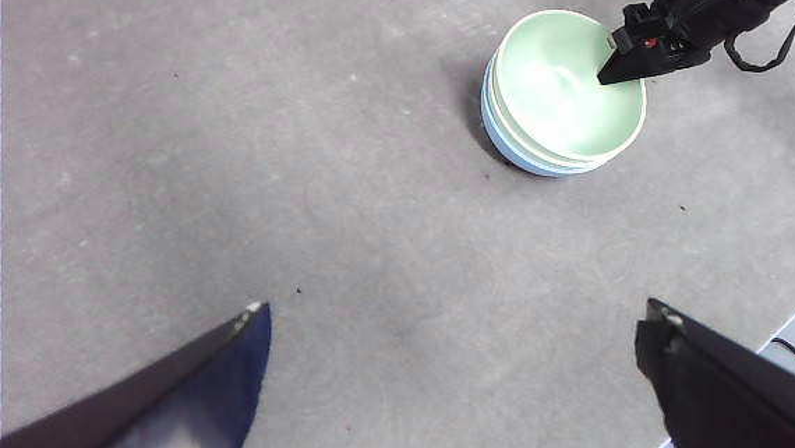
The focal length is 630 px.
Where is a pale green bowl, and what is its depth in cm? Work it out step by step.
Location: (572, 120)
Edges: (516, 24), (609, 158)
Apparent size = sqrt((609 - 516)^2 + (158 - 24)^2) = 163 px
Actual size ≈ 14.7 cm
Distance = focal length * actual size / apparent size = 630 * 14.7 / 163 = 56.8 cm
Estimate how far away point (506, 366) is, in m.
0.493
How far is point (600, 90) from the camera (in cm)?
59.1
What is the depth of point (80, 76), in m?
0.570
